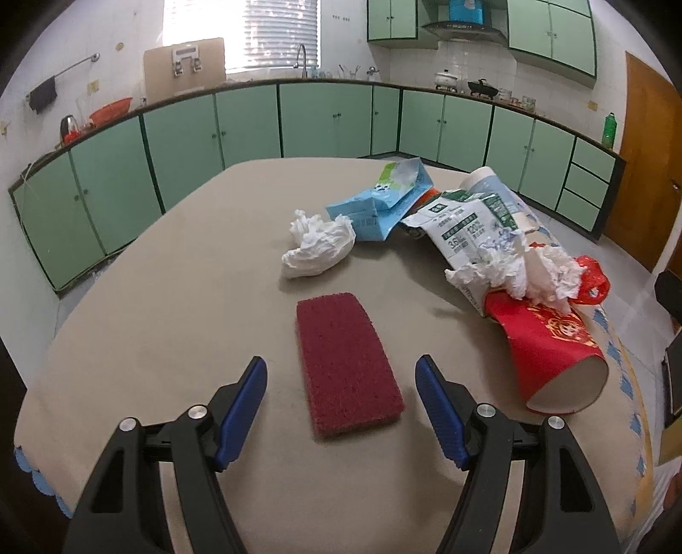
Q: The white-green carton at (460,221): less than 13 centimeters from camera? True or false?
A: false
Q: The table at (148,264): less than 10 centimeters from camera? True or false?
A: false
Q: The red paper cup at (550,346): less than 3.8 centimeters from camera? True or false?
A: false
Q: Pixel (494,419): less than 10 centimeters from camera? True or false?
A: true
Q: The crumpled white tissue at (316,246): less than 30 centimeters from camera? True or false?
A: true
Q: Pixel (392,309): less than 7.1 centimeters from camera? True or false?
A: false
